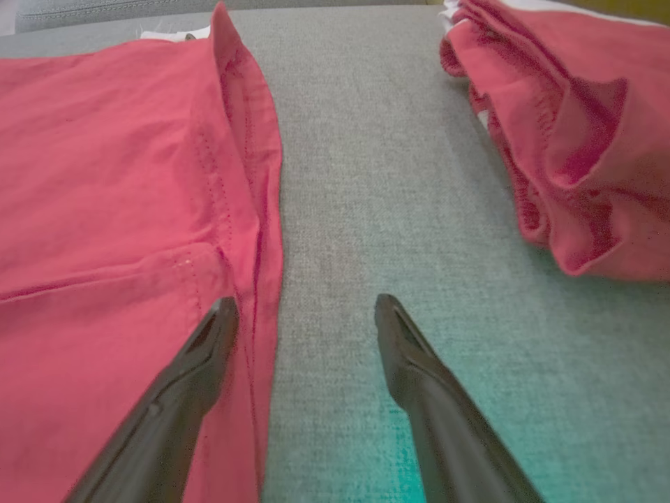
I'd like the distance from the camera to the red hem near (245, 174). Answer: 13.6 cm
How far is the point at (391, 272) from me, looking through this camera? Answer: 12.0 cm
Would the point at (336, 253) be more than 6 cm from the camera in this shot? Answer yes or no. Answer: Yes
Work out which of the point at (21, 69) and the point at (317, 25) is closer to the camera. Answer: The point at (21, 69)
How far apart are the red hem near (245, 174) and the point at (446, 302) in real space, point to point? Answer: 8.9 cm
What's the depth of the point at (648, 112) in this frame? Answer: 8.9 cm
